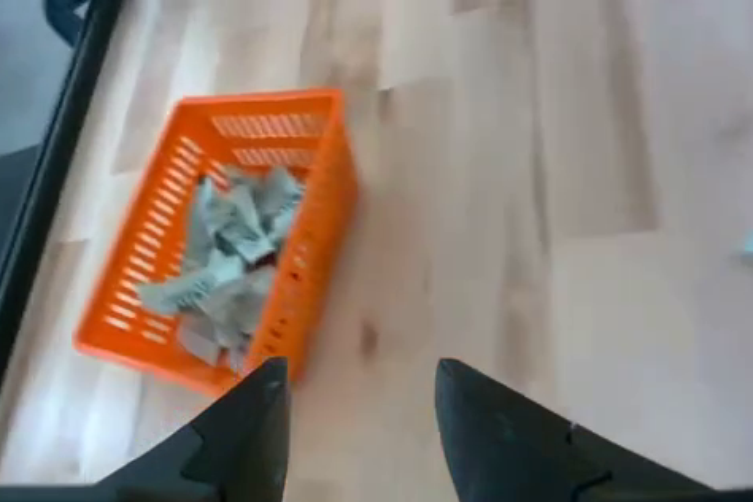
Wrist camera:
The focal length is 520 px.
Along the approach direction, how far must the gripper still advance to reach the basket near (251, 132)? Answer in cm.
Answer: 20.8
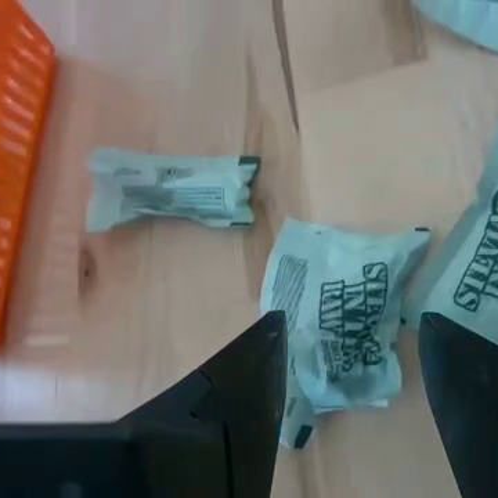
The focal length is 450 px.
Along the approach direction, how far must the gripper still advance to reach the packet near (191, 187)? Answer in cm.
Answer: 4.3
